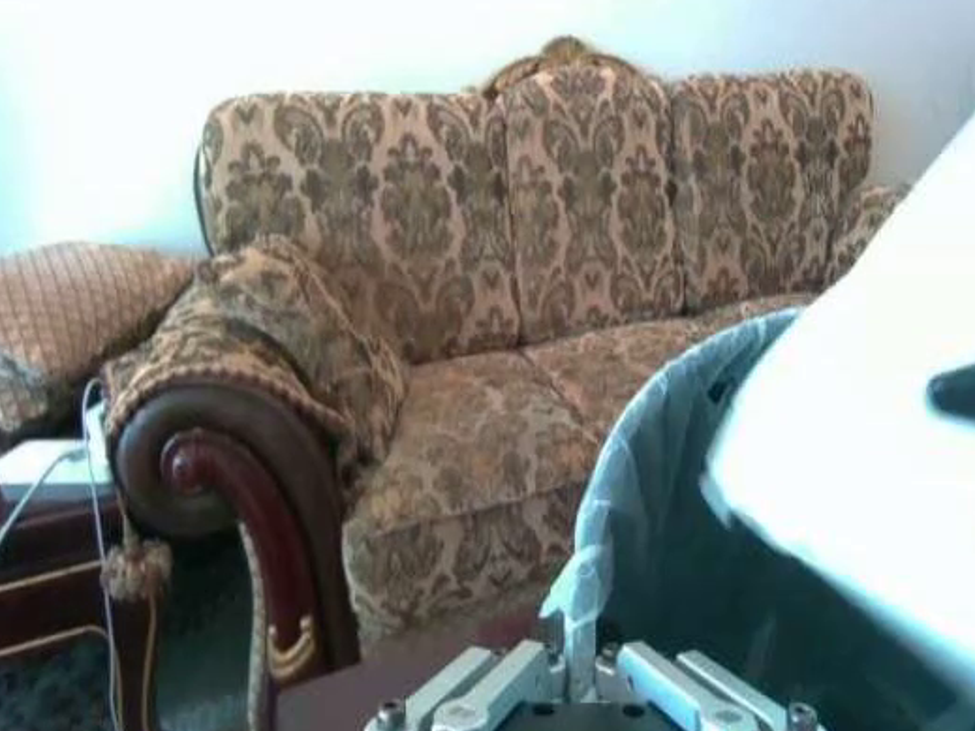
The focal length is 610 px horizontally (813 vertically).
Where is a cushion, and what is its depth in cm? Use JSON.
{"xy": [29, 322], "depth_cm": 119.1}
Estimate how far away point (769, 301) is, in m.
1.91
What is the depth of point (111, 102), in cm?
157.4
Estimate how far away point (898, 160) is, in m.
2.55
